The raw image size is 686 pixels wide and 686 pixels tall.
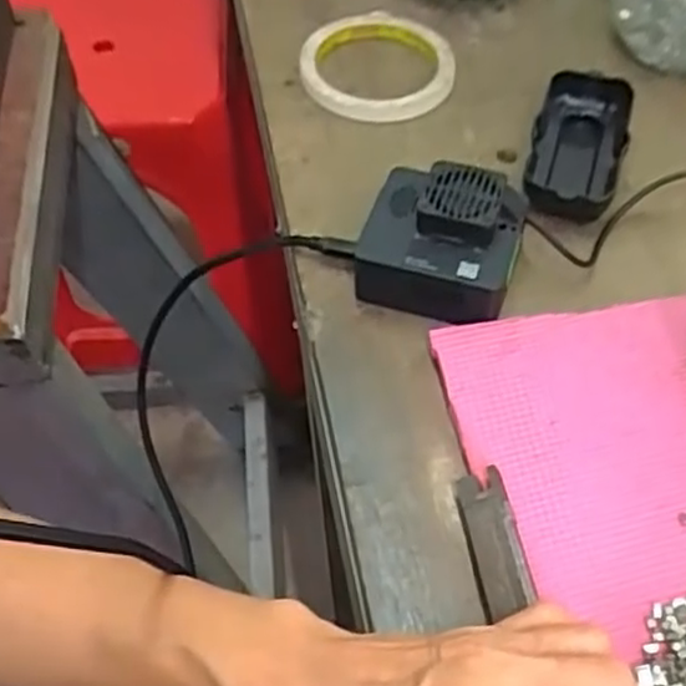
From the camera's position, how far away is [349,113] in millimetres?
541

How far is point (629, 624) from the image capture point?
32.4cm

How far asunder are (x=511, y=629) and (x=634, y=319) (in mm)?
190

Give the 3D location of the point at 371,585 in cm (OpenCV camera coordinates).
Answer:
(1.2, 10.8, 35.8)

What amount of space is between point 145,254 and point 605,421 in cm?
55.6

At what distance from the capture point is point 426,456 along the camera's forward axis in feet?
1.286

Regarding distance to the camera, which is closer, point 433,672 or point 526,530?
point 433,672

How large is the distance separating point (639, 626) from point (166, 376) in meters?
0.822

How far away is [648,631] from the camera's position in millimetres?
320

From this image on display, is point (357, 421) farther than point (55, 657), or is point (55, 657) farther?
point (357, 421)

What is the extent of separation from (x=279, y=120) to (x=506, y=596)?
0.337m

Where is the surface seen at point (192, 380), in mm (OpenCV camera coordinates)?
(-184, 50, 1050)

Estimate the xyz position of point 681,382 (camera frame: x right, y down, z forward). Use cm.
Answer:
(16.5, 2.0, 39.8)

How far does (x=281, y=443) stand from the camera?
1.178 m

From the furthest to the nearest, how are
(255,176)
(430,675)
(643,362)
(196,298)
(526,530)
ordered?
1. (255,176)
2. (196,298)
3. (643,362)
4. (526,530)
5. (430,675)

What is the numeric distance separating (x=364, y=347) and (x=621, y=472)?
14.5 cm

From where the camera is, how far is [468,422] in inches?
15.36

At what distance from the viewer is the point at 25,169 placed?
22.35 inches

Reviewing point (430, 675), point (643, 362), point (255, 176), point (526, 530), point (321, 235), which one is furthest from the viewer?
point (255, 176)

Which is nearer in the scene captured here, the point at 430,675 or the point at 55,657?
the point at 430,675

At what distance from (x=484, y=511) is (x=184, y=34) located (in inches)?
33.79

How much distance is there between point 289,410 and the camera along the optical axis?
1.158 m

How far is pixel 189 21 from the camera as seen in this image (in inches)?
40.83
